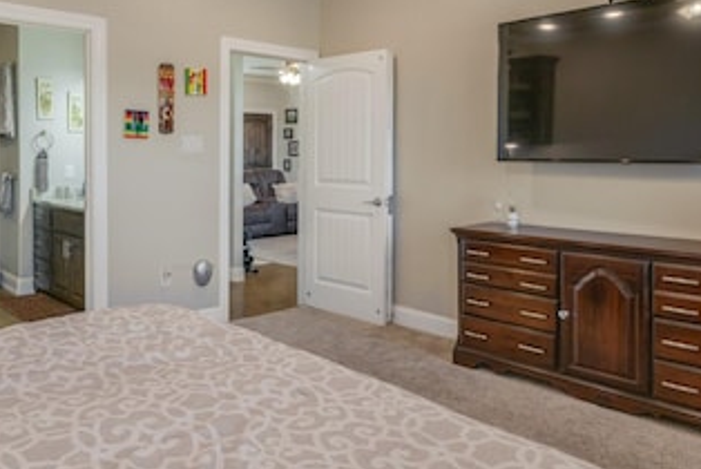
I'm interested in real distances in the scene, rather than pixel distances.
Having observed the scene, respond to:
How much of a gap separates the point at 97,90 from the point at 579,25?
2898mm

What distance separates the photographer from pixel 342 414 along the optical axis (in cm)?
137

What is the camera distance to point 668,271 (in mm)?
3181

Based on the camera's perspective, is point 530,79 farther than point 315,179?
No

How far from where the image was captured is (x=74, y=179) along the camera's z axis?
5.62 metres

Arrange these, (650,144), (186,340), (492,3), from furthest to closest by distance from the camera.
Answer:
1. (492,3)
2. (650,144)
3. (186,340)

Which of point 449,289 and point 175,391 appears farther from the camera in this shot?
point 449,289

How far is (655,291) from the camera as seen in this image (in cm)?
323

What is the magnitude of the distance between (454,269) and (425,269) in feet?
0.82

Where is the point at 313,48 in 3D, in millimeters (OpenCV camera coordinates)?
(-326, -1560, 5297)

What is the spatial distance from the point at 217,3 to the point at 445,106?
5.93 ft

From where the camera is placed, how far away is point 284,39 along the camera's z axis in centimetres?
505

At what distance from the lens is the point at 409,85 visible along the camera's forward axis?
4.77 meters

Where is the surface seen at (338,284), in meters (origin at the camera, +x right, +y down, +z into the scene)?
(-0.12, 0.39, 5.14)

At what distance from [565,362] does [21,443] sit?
9.88ft

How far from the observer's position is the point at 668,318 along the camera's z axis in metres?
3.20

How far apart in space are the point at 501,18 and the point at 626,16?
2.83 ft

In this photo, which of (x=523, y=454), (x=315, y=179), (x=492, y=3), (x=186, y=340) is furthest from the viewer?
(x=315, y=179)

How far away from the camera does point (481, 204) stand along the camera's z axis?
444 cm

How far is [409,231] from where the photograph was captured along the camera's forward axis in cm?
485

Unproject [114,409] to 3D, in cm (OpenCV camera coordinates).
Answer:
(-50, 37, 131)

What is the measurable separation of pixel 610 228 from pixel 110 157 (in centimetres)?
307

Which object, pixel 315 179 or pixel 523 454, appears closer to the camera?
pixel 523 454
